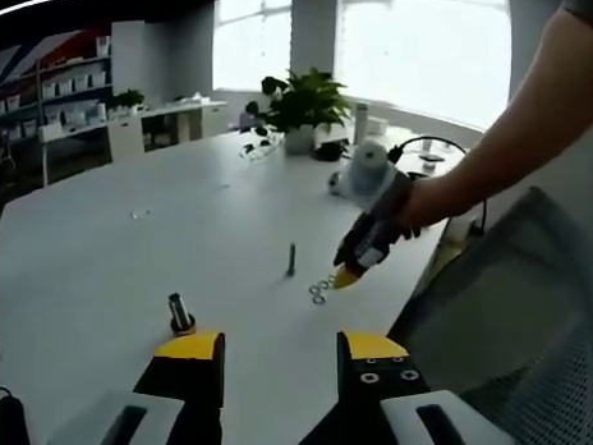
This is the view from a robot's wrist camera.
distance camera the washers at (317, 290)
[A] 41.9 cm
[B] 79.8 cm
[A] 41.9 cm
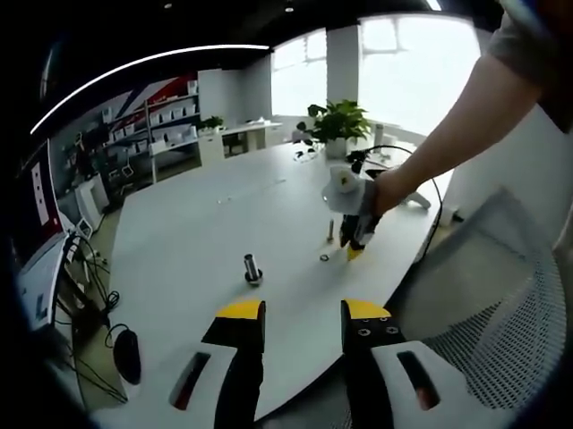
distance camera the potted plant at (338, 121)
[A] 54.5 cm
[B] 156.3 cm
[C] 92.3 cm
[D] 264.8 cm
[C] 92.3 cm
